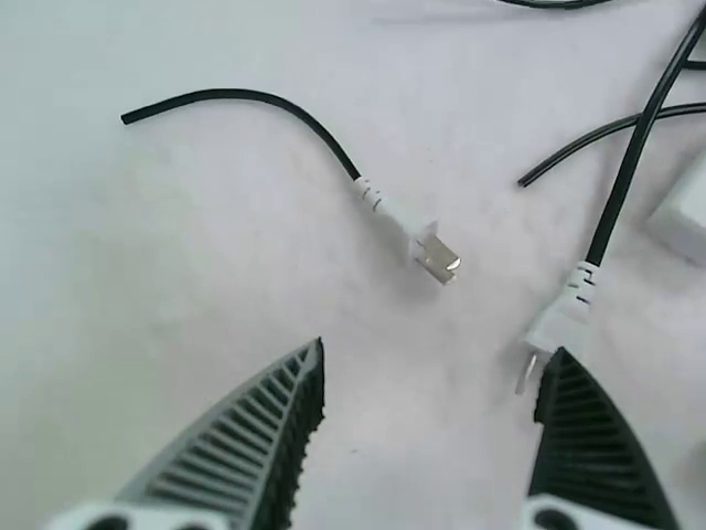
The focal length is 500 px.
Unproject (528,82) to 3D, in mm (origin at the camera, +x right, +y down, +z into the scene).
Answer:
(70, -74, 202)

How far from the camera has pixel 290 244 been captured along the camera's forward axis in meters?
0.20

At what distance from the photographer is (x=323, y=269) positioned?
0.19 metres

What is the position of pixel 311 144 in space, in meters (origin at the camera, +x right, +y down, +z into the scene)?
(-0.018, -0.051, 0.209)

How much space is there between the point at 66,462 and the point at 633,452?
19.3 centimetres

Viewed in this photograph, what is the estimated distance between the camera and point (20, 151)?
0.23 m

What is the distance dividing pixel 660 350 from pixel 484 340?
58mm

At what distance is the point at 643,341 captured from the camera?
0.17 meters

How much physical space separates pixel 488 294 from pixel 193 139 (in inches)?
5.52

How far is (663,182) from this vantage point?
0.18m

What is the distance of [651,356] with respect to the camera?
0.557ft

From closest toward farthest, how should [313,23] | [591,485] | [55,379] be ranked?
[591,485] < [55,379] < [313,23]

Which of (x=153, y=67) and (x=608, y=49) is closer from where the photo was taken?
(x=608, y=49)

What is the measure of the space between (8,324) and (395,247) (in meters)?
0.16

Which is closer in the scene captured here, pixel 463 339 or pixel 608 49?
pixel 463 339

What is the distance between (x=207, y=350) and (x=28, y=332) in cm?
7.9

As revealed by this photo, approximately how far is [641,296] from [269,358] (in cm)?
13.5

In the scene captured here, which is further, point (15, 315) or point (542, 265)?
point (15, 315)

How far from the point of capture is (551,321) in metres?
0.17

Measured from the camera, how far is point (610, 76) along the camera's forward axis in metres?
0.20

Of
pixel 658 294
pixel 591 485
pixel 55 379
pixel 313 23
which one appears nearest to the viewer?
pixel 591 485

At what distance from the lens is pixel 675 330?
0.17 metres

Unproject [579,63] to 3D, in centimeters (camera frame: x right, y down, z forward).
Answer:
(9.0, -8.1, 20.0)
